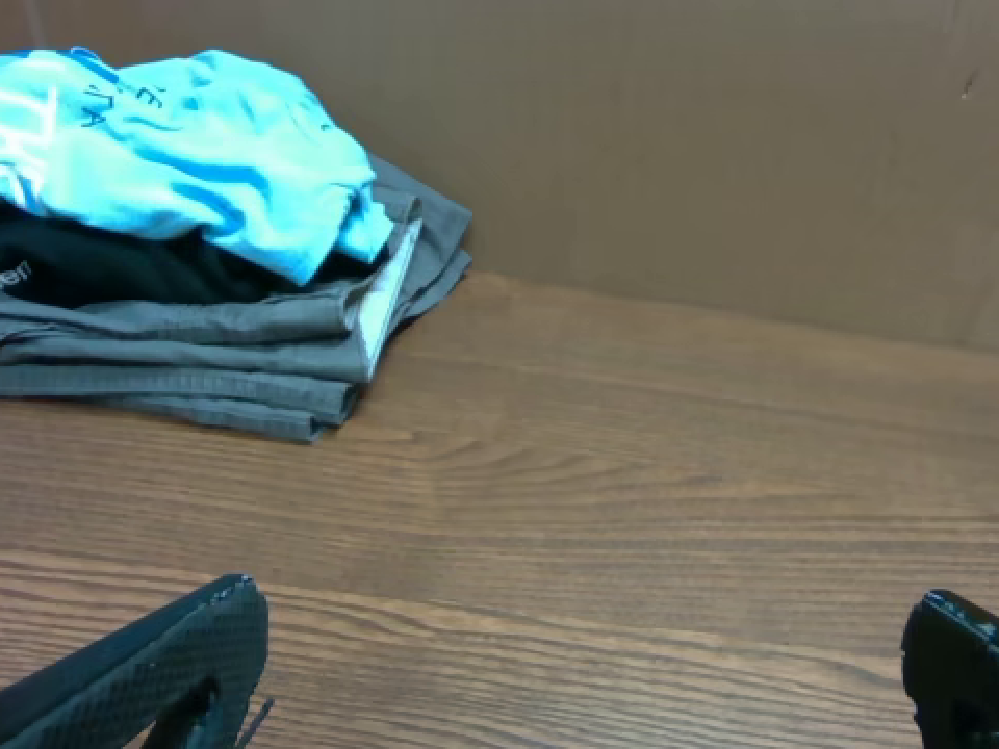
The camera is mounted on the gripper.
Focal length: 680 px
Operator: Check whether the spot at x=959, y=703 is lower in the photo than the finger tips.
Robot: Yes.
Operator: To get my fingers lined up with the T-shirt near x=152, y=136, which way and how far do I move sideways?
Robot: 9.9 inches left.
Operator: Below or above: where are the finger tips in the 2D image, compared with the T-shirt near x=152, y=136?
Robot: Below.
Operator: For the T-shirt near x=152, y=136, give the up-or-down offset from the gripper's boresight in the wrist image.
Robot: 1.1 inches up.
